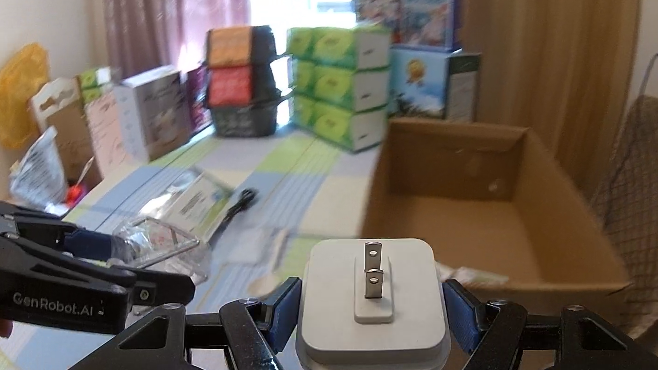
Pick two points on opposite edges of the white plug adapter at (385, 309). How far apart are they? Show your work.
True size ≈ 5.0 cm
Endpoints: (300, 311), (444, 309)
Apparent size = √((444 - 300)² + (311 - 309)²) = 144 px
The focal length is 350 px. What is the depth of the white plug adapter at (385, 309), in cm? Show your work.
Depth = focal length · true size / apparent size = 350 · 5.0 / 144 = 12.2 cm
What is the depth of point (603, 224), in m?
0.764
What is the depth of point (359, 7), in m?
0.677
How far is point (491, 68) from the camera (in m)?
0.766
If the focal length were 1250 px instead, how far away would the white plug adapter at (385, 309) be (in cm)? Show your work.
Depth = focal length · true size / apparent size = 1250 · 5.0 / 144 = 43.4 cm
